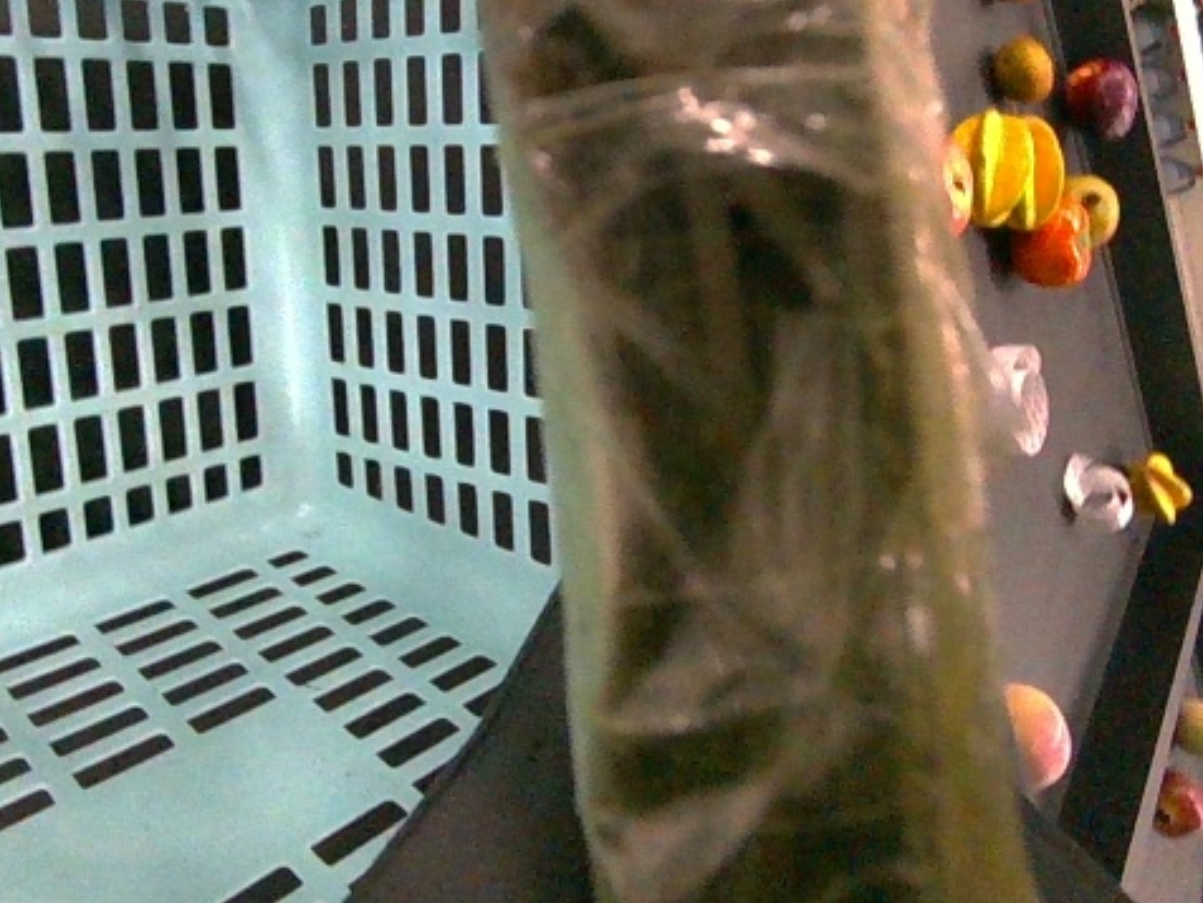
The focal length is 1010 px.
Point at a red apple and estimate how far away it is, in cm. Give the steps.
Position in the image: (1103, 94)
Edge pixels: (1101, 59), (1101, 135)
Size in pixels = 135 - 59 = 76 px
Real size ≈ 8.1 cm
Depth = focal length × real size / size in pixels = 1010 × 8.1 / 76 = 107.6 cm
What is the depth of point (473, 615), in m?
0.319
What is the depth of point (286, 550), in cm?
35.6
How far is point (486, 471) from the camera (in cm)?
32.5
